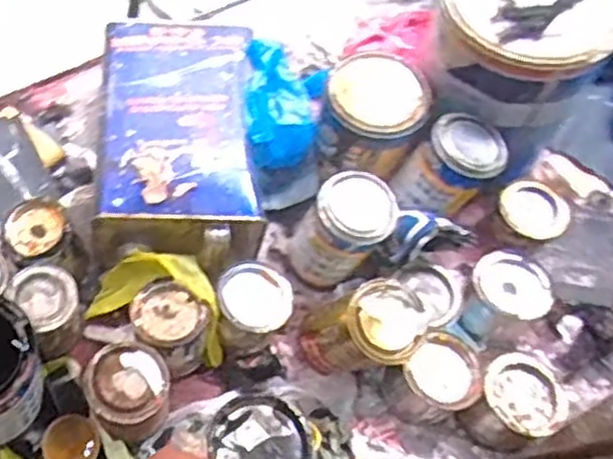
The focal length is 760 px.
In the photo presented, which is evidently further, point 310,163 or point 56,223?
point 310,163

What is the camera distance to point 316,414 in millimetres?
751

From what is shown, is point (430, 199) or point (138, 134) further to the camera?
point (430, 199)

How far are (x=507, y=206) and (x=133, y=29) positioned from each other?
427 millimetres

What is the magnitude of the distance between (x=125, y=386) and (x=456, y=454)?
326 mm

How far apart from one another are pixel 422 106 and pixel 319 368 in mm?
279

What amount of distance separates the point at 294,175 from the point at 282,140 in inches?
1.68

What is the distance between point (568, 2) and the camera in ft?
2.45

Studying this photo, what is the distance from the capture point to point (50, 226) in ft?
2.35

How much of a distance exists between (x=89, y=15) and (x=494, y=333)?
1.11 metres

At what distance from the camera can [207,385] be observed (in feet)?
2.45

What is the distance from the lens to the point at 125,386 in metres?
0.66

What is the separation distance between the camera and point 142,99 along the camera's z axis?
73.7cm

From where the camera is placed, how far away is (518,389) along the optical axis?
0.74 meters

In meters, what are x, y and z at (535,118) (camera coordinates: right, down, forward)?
(0.211, -0.106, 0.776)

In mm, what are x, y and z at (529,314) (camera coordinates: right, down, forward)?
(222, 87, 844)

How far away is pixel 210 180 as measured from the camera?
715 millimetres

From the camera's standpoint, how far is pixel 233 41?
0.79 meters

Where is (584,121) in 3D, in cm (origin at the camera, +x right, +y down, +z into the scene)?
(30.5, -12.3, 93.3)

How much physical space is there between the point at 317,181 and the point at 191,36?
20.2 centimetres
